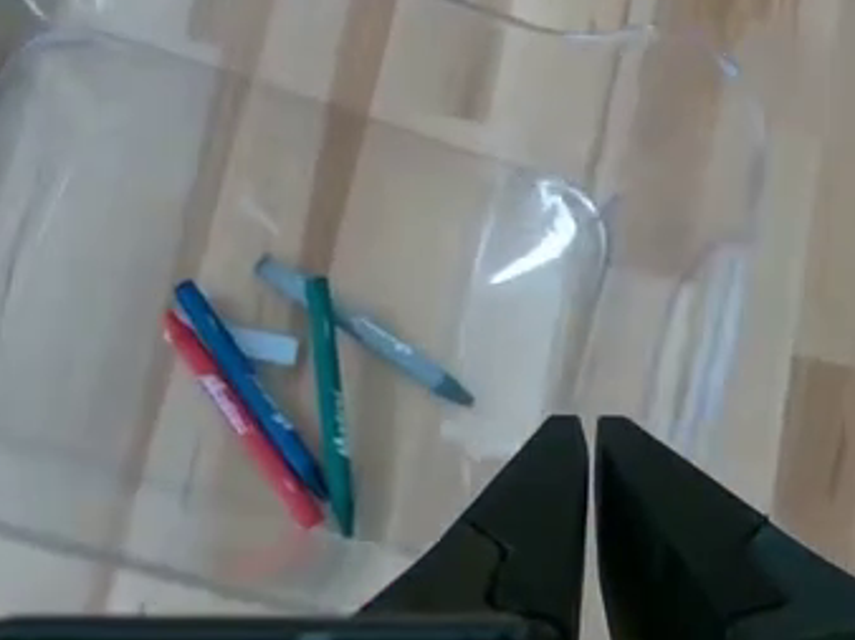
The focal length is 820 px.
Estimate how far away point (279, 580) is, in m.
0.276
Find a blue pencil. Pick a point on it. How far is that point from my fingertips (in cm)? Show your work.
Where the fingertips would meet: pixel (603, 459), depth ≈ 11.0 cm
Blue pencil: pixel (198, 309), depth ≈ 27.7 cm
Ahead = object depth − fingertip depth = 27.7 − 11.0 = 16.7 cm
Right of the fingertips ≈ -12.1 cm
Down from the fingertips ≈ -2.1 cm
Straight-line distance = √(ahead² + right² + down²) = √(16.7² + (-12.1)² + (-2.1)²) = 20.7 cm
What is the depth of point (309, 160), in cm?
29.8
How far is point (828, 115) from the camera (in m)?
0.335
